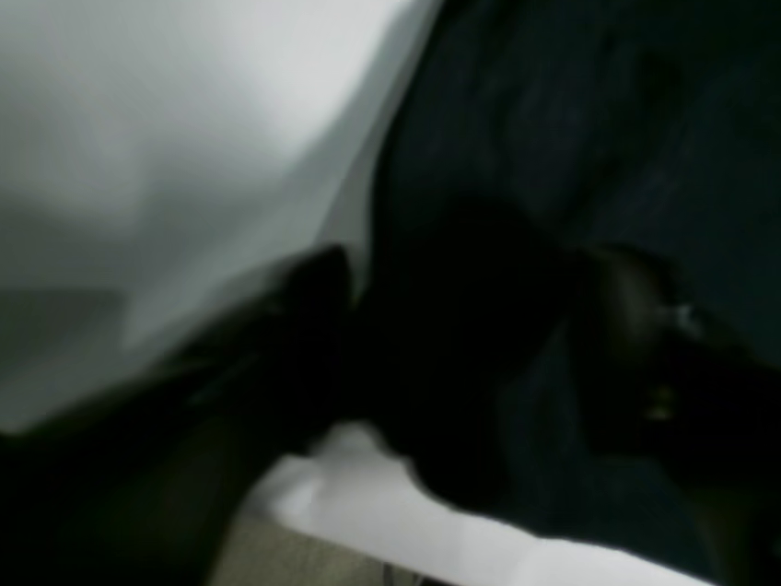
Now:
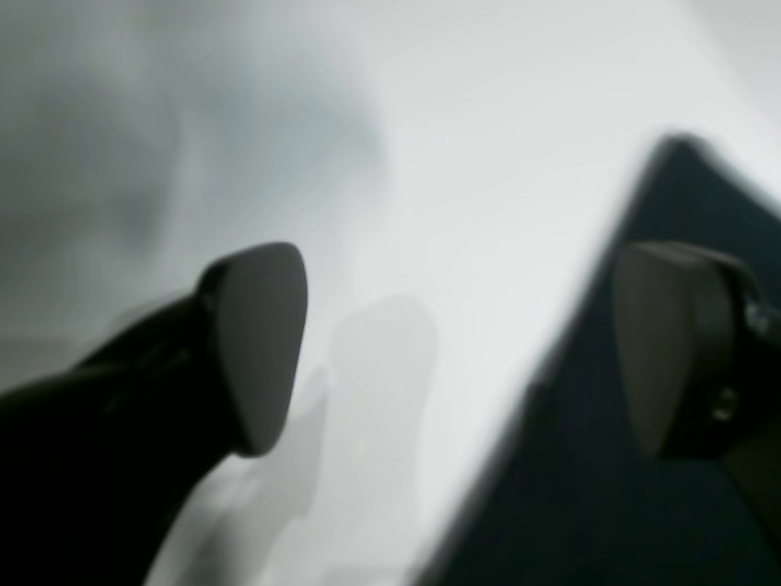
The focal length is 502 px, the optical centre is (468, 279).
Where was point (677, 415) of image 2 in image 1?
on the gripper
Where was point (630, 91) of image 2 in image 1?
out of view
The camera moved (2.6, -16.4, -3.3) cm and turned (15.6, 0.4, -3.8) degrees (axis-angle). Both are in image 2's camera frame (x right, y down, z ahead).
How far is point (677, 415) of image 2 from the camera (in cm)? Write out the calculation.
Match in image 1: it moves with the camera, so can't triangulate
Depth by eye: about 7.7 cm
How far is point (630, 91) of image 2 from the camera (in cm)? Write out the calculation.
Match in image 1: out of view, so can't triangulate
Depth by eye: about 23.5 cm
